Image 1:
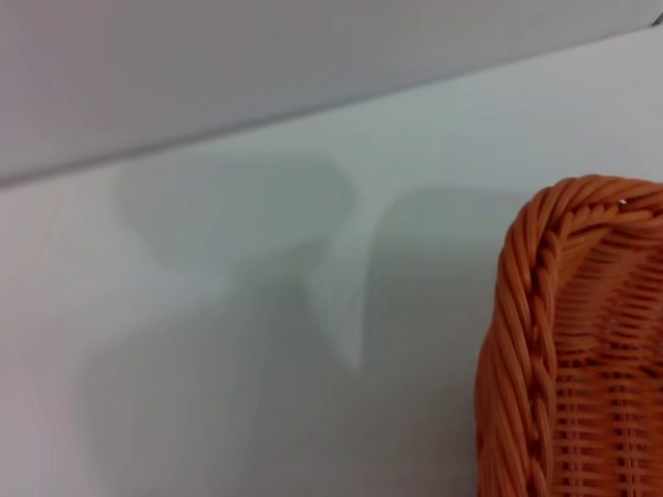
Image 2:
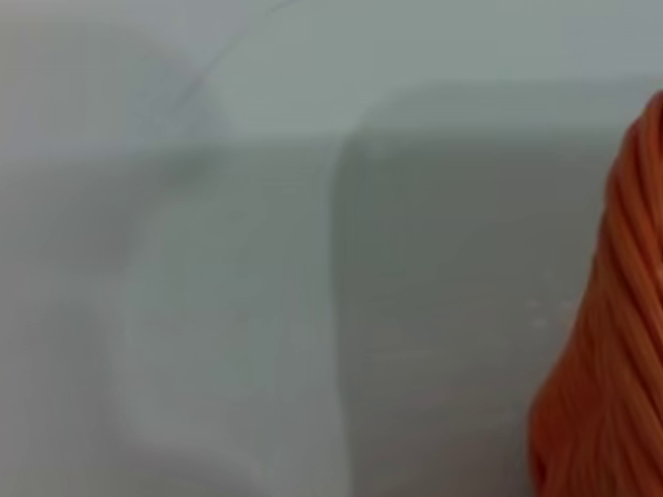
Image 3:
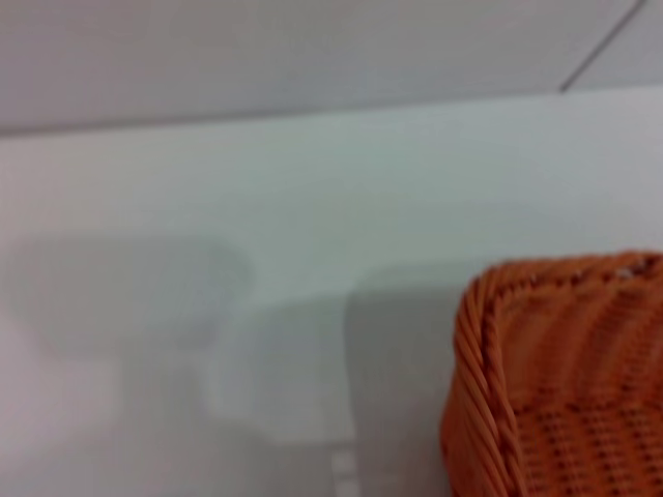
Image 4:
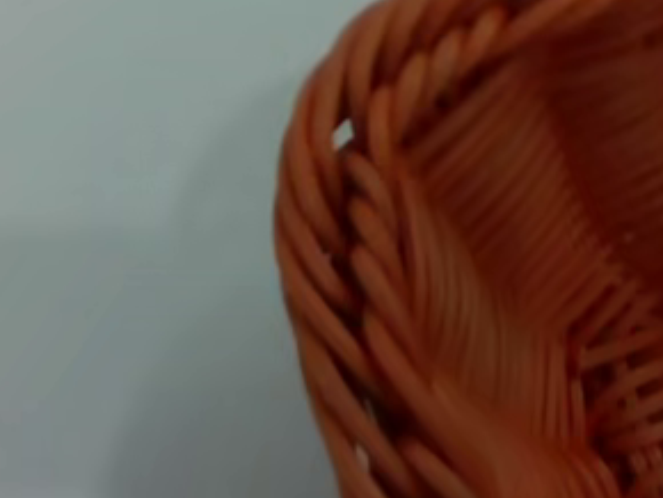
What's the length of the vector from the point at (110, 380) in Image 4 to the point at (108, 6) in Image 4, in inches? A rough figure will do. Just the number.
3

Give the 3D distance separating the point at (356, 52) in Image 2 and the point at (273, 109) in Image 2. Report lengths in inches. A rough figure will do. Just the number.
1

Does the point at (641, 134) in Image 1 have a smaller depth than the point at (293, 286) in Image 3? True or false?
False.

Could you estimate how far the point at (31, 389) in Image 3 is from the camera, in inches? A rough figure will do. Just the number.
11

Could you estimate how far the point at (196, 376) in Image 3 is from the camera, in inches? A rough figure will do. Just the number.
11

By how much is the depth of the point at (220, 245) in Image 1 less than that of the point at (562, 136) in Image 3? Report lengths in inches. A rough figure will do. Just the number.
2

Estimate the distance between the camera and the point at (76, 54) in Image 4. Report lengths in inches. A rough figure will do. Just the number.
11

